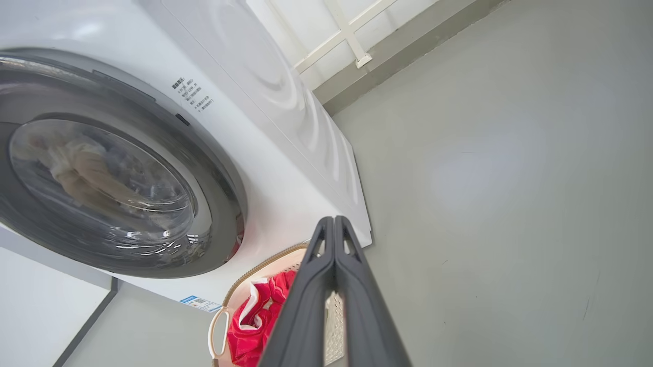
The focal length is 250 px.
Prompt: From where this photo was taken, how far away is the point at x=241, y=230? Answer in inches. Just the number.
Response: 18.8

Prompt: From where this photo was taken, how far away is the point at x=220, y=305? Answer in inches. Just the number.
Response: 31.9

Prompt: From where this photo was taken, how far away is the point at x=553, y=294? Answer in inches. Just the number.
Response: 15.3

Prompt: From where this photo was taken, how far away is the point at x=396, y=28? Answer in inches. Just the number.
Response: 49.9

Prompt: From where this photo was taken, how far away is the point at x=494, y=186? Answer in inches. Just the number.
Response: 21.8

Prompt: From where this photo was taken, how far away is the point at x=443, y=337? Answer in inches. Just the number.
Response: 17.4

